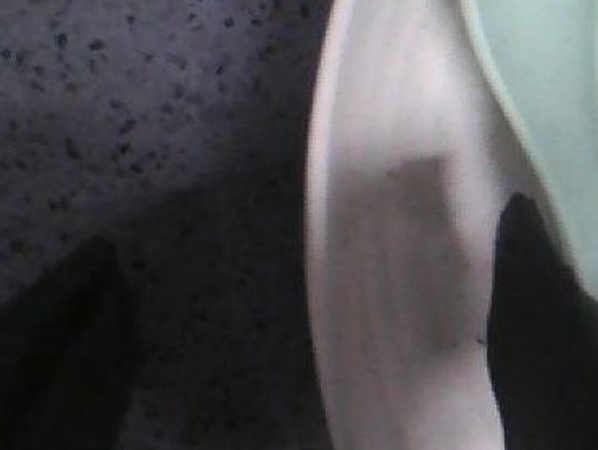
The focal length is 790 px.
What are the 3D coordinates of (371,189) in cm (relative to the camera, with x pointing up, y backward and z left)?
(0.6, -13.7, -1.3)

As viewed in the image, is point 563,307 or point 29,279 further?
point 29,279

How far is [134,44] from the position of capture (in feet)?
0.43

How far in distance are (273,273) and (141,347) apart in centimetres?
2.5

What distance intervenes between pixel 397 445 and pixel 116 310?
0.06m

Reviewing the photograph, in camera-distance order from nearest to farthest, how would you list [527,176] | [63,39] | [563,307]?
1. [563,307]
2. [63,39]
3. [527,176]

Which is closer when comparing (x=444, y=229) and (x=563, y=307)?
(x=563, y=307)

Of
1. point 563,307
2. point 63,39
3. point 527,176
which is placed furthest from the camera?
point 527,176

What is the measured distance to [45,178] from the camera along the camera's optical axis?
12.9cm

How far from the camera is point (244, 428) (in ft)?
0.47

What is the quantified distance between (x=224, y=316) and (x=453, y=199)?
4.6cm

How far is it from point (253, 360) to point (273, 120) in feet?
0.14

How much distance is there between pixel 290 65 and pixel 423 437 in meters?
0.07

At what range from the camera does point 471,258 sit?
0.483 ft

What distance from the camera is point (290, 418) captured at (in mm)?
144

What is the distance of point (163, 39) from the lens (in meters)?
0.13

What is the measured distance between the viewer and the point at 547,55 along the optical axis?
13.1 cm

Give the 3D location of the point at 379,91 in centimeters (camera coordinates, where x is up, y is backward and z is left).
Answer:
(2.3, -13.2, -1.4)

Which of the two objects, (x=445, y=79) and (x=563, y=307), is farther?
(x=445, y=79)

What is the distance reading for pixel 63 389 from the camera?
9.8 centimetres

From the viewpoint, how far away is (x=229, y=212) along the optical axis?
0.14 metres

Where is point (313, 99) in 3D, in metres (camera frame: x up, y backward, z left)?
(0.022, -0.139, -0.003)

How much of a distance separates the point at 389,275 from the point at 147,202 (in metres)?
0.04
